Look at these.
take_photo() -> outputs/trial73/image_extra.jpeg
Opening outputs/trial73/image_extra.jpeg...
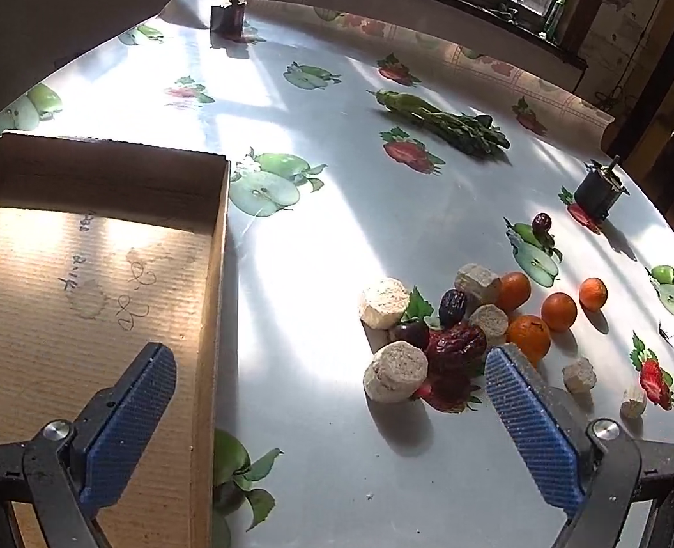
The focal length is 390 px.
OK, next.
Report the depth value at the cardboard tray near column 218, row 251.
221 mm.
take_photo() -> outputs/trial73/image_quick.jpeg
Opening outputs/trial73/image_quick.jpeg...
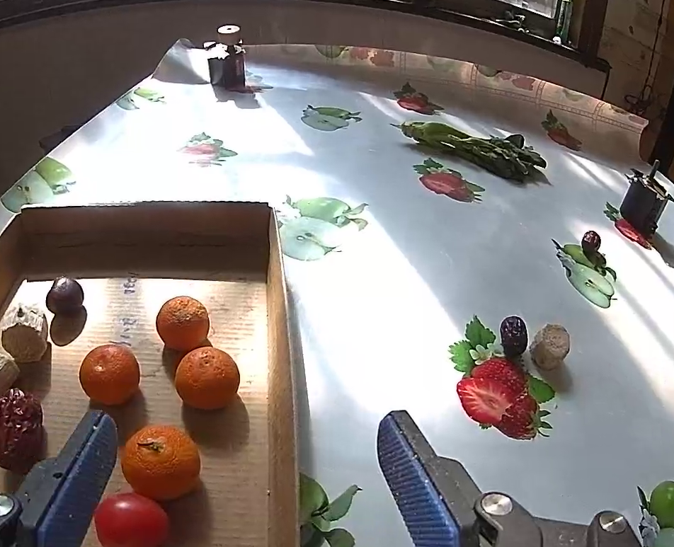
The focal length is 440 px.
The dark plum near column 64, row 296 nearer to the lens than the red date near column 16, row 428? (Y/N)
N.
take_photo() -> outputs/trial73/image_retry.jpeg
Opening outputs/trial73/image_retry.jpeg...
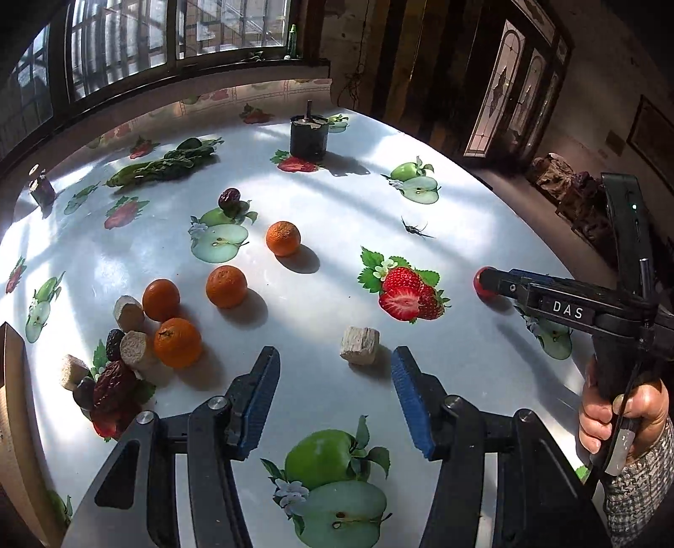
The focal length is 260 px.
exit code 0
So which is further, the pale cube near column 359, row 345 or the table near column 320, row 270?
The table.
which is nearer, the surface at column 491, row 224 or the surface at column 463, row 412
The surface at column 463, row 412.
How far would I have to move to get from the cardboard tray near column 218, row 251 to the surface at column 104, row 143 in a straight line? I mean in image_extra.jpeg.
131 mm.
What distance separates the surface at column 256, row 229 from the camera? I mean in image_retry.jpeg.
252 mm.
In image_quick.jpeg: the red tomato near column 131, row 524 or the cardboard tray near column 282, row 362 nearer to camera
The red tomato.
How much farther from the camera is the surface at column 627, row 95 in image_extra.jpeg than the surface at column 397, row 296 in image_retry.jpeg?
922 mm.
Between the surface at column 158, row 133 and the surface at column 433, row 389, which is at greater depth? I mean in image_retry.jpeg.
The surface at column 158, row 133.
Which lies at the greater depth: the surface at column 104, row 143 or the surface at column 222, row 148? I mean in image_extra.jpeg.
The surface at column 222, row 148.
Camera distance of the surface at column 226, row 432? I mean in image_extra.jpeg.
186 mm.
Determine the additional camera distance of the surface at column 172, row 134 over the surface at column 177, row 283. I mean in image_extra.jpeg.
98 mm.
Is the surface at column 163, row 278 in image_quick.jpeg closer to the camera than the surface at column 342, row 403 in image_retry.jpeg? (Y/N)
N.
